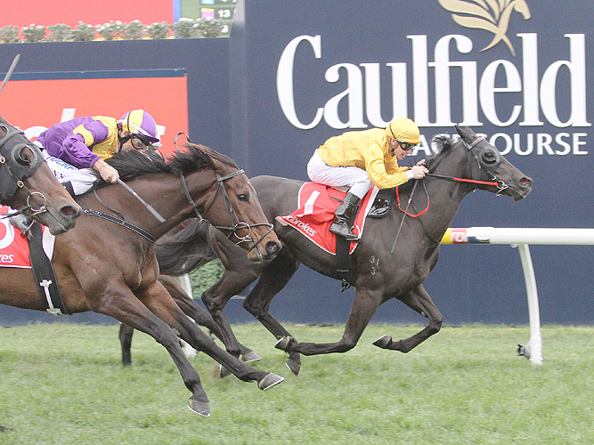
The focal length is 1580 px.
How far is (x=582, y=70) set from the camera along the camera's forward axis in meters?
15.1

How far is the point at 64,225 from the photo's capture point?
24.0 ft

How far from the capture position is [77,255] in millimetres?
8514

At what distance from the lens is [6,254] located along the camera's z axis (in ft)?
28.8

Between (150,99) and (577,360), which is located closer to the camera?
(577,360)

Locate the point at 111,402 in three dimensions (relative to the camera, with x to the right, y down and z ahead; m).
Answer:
(-1.10, 1.07, 9.37)

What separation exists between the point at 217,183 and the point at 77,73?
735 centimetres

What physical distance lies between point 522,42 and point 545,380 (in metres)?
5.76

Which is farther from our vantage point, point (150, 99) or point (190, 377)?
point (150, 99)

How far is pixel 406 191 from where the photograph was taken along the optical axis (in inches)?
439

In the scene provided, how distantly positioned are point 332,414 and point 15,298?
1.93 metres

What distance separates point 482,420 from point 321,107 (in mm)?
7724

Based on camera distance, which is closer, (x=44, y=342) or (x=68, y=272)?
(x=68, y=272)

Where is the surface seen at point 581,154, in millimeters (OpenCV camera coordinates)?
(2748, -659, 15246)

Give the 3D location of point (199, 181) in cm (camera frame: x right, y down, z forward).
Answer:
(-56, -24, 911)

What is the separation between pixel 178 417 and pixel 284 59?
7.50 meters

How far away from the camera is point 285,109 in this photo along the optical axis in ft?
51.3

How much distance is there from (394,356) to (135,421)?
4120 millimetres

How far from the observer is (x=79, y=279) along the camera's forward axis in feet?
27.8

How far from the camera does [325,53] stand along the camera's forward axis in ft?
50.9

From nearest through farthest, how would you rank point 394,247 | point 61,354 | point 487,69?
1. point 394,247
2. point 61,354
3. point 487,69

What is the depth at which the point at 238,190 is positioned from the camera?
9.07 m

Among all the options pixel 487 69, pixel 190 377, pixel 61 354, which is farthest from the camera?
pixel 487 69
